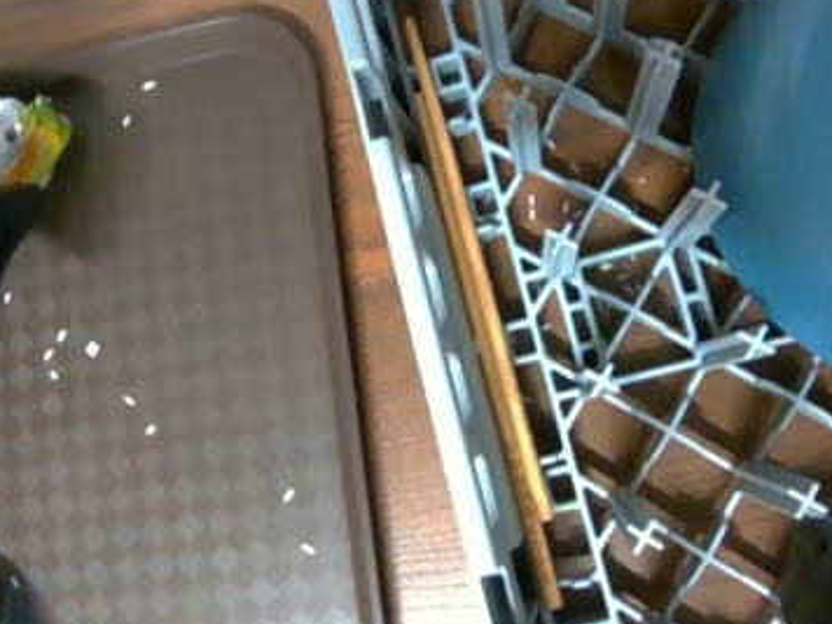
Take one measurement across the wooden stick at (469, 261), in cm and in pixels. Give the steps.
Physical span ≈ 27.8 cm
Edges: (406, 20), (560, 605)
Apparent span = √((560 - 406)² + (605 - 20)²) = 605 px
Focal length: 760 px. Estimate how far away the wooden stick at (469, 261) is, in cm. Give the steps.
Depth = focal length × physical span / apparent span = 760 × 27.8 / 605 = 34.9 cm
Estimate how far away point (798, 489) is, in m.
0.297
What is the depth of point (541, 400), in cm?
34.2
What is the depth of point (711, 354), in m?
0.322
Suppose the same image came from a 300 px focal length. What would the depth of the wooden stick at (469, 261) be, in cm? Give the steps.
Depth = focal length × physical span / apparent span = 300 × 27.8 / 605 = 13.8 cm
